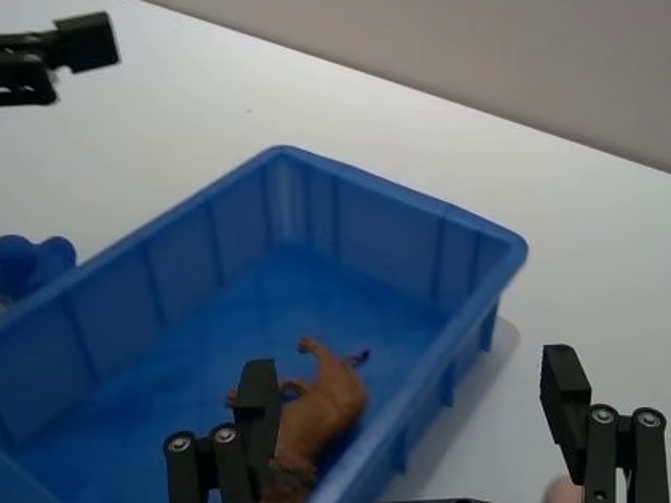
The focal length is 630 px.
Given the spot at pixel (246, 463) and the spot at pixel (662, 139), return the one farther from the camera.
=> the spot at pixel (662, 139)
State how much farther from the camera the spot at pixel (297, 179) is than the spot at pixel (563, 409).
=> around 24.8 cm
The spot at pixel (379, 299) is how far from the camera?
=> around 39.4 cm
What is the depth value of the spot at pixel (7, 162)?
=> around 52.6 cm
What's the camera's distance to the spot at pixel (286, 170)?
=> around 40.1 cm
